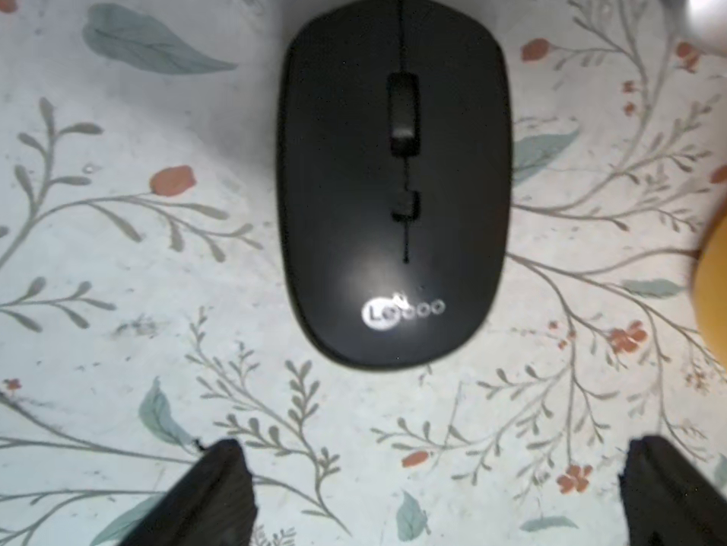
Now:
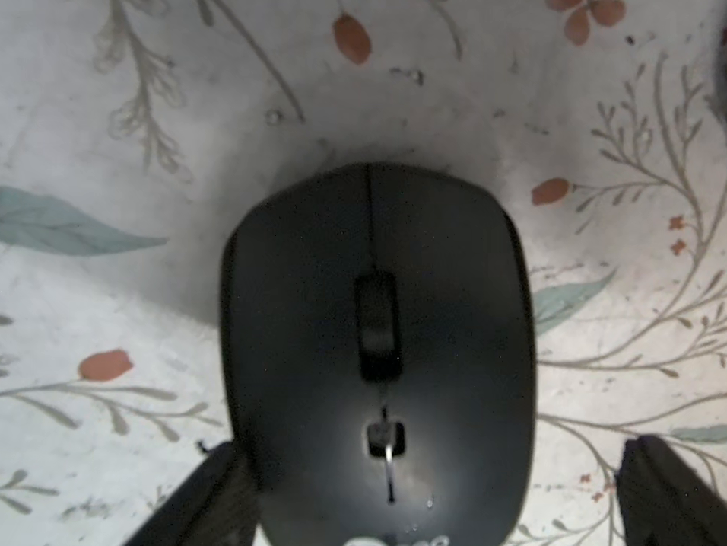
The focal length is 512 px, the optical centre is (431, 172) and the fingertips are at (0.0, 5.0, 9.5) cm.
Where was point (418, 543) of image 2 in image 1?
[422, 304]
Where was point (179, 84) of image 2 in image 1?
out of view
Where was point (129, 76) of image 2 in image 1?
out of view
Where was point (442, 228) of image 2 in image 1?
[453, 50]
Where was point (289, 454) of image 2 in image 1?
[324, 220]
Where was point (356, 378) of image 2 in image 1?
[386, 152]
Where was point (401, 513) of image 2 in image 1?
[411, 274]
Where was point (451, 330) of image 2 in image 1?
[456, 132]
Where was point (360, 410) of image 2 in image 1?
[386, 178]
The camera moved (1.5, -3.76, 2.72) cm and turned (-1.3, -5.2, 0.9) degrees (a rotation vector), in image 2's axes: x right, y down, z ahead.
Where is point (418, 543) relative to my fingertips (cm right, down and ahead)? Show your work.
Same point in image 1: (422, 304)
Lens distortion: small
Corrected for the turn = (422, 304) rotated by (1.3, 5.2, -0.9) degrees = (470, 292)
Parallax in y = 292 - 543 = -251 px
Pixels from centre = 292 - 172 = 120 px
Depth = (focal length · move down - pixels from centre · move ahead) / parallax = (512 · (-3.76) - 120 · 2.72) / (-251) = (-1925.12 - 326.4) / (-251) = -2251.52 / (-251) = 9.0 cm
Right of the camera ≈ -0.2 cm
Down from the camera ≈ 6.1 cm
Offset = (right, down, depth) - fingertips = (-0.2, 6.1, 9.0) - (0.0, 5.0, 9.5) = (-0.2, 1.1, -0.5) cm
Would the fingertips close on that exact spot? yes
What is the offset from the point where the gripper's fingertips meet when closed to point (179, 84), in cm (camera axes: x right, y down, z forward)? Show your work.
Same point in image 1: out of view, so can't triangulate
Estimated depth ≈ 8.5 cm
Right of the camera = (x - centre x) · depth / focal length = (179 - 431) · 8.5 / 512 = -4.2 cm
Down from the camera = (y - centre y) · depth / focal length = (84 - 172) · 8.5 / 512 = -1.5 cm
Offset = (right, down, depth) - fingertips = (-4.2, -1.5, 8.5) - (0.0, 5.0, 9.5) = (-4.2, -6.5, -1.0) cm
Would the fingertips close on that exact spot? no
